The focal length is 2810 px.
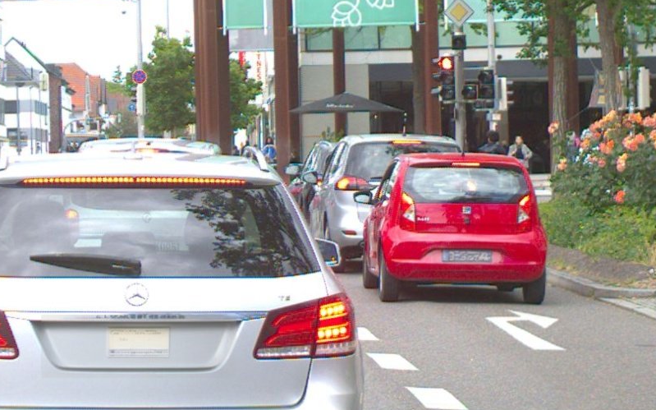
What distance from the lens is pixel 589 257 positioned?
33.5 metres

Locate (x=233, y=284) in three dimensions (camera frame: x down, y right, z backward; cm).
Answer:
(29, -34, -1026)

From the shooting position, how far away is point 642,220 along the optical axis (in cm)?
3546

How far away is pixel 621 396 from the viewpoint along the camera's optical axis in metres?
17.3

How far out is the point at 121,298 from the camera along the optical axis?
33.5 ft

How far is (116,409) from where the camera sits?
400 inches

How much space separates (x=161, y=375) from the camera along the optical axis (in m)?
10.2

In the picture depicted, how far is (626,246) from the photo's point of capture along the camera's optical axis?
32471 mm

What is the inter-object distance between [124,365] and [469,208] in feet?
56.4

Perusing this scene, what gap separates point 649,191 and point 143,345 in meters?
22.1

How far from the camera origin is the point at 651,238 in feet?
111

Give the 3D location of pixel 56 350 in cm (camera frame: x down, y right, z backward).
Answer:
(52, -98, -1011)

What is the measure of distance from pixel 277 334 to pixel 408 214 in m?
17.3

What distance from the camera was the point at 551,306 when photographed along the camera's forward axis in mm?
27102

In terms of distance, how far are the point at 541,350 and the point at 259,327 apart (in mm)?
11222

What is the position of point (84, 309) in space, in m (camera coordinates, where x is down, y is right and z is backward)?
(0.38, -0.88, -10.19)
